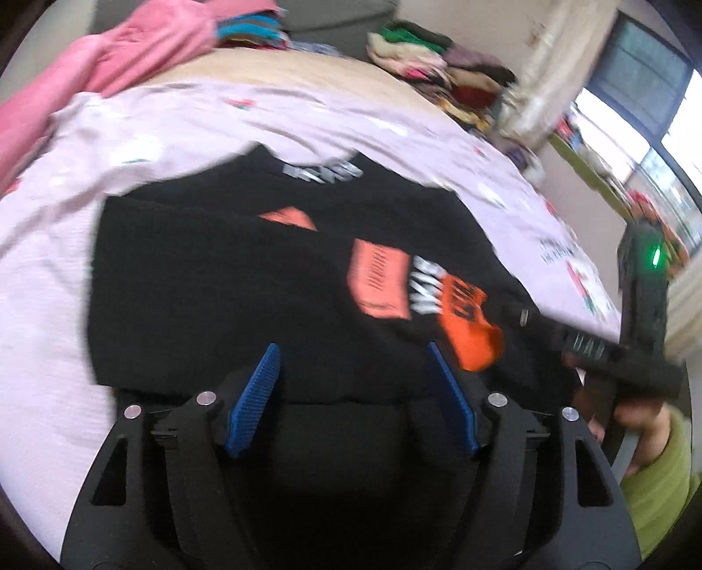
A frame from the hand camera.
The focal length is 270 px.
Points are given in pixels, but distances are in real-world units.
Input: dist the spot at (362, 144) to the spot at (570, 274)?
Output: Just about 45.2 centimeters.
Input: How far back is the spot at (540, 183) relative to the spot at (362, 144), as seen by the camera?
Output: That's about 93.2 centimeters.
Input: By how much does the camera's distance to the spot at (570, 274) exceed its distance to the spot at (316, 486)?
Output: Just about 29.3 centimeters.
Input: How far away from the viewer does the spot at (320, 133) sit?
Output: Maybe 36.3 centimeters.
